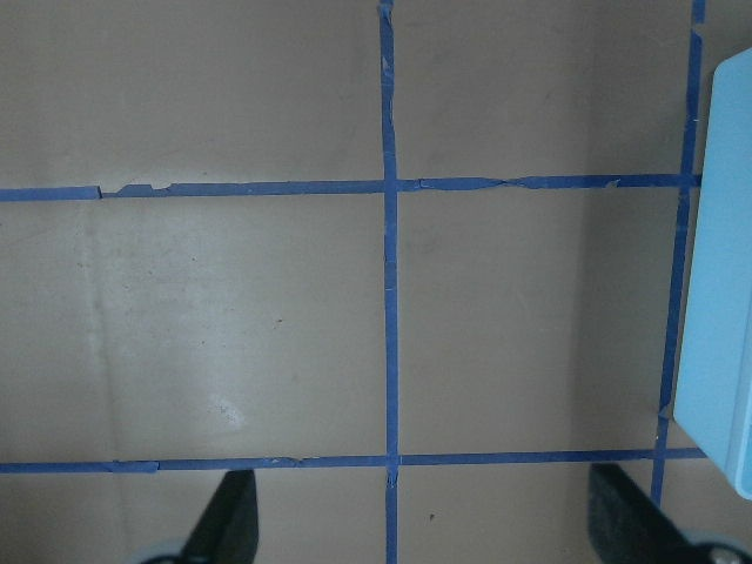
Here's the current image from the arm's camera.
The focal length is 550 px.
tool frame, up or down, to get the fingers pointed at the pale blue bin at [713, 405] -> Shift down.
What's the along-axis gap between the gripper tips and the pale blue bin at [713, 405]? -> Estimated 25.0 centimetres.
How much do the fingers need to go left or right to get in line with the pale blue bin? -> 24.3 centimetres right or so.
